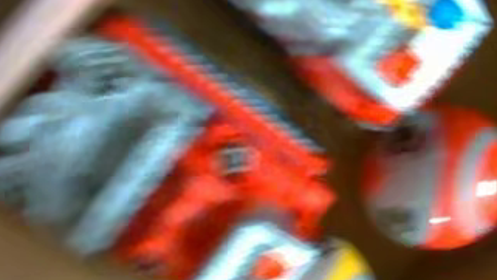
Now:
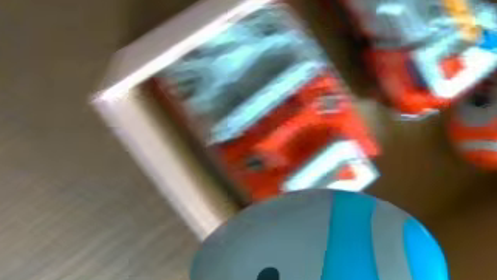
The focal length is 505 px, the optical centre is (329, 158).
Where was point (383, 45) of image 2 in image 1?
[298, 50]
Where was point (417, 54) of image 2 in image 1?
[343, 59]
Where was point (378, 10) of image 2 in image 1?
[267, 8]
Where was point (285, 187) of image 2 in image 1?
out of view
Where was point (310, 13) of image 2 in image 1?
[211, 16]
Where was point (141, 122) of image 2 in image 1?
out of view
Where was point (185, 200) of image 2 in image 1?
out of view
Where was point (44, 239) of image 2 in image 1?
out of view
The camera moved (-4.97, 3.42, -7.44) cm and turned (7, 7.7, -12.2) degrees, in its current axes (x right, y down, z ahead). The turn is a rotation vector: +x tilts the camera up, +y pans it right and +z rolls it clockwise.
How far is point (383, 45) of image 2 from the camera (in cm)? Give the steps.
In image 1: (298, 50)
Lens distortion: small
Corrected for the turn = (298, 50) rotated by (-7, -7.7, 12.2) degrees = (248, 100)
Shift in x = 248 - 383 = -135 px
Pixels from centre = 248 - 329 = -81 px
Depth = (focal length * move right - pixels from centre * move ahead) / shift = (505 * (-4.97) - (-81) * (-7.44)) / (-135) = (-2509.85 - 602.64) / (-135) = -3112.49 / (-135) = 23.1 cm
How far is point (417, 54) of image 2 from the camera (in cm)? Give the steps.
In image 1: (343, 59)
Lens distortion: small
Corrected for the turn = (343, 59) rotated by (-7, -7.7, 12.2) degrees = (290, 119)
Shift in x = 290 - 417 = -127 px
Pixels from centre = 290 - 329 = -39 px
Depth = (focal length * move right - pixels from centre * move ahead) / shift = (505 * (-4.97) - (-39) * (-7.44)) / (-127) = (-2509.85 - 290.16) / (-127) = -2800.01 / (-127) = 22.0 cm
